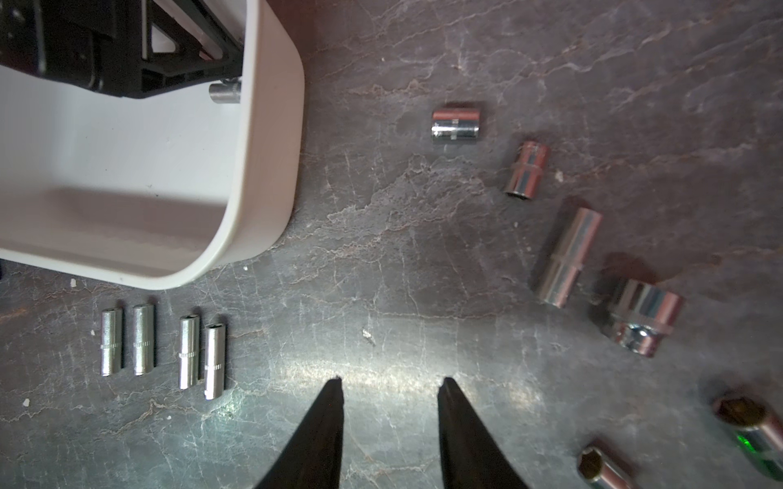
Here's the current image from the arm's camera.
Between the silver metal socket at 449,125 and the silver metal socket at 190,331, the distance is 21 cm.
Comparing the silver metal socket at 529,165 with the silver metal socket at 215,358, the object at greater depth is the silver metal socket at 215,358.
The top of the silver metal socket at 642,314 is 2 cm above the table.
